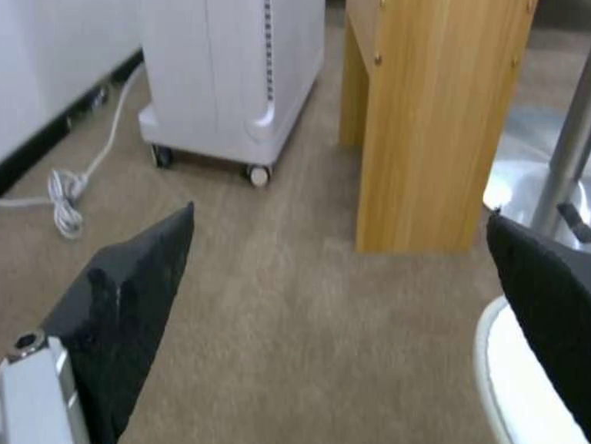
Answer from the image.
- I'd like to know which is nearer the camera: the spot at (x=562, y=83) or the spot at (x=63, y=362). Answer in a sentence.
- The nearer to the camera, of the spot at (x=562, y=83) and the spot at (x=63, y=362), is the spot at (x=63, y=362).
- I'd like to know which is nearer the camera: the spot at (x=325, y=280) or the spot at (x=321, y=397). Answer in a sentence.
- The nearer to the camera, of the spot at (x=325, y=280) and the spot at (x=321, y=397), is the spot at (x=321, y=397).
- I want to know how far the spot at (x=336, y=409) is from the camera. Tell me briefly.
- The depth of the spot at (x=336, y=409) is 528 mm.
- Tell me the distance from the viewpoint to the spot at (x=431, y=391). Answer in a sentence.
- The camera is separated from the spot at (x=431, y=391) by 540 mm.
